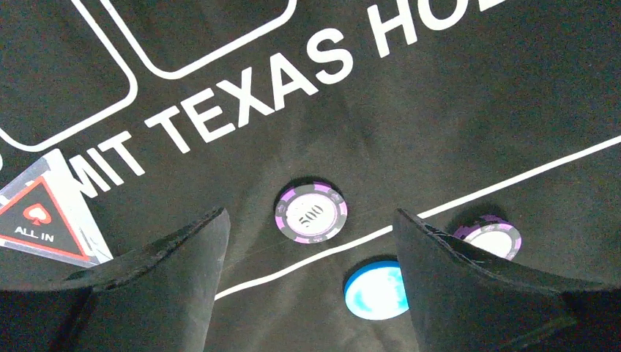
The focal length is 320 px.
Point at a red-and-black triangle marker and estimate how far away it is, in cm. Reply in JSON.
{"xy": [35, 226], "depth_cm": 15.8}
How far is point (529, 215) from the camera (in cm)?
19.1
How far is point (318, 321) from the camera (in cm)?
22.4
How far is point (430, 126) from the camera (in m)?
0.158
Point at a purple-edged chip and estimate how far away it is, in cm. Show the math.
Location: (311, 207)
Edge pixels: (276, 222), (346, 204)
Size in pixels = √((346 − 276)² + (222 − 204)²) = 72 px
Real size ≈ 4.0 cm
Depth = focal length × real size ÷ size in pixels = 320 × 4.0 ÷ 72 = 17.8 cm
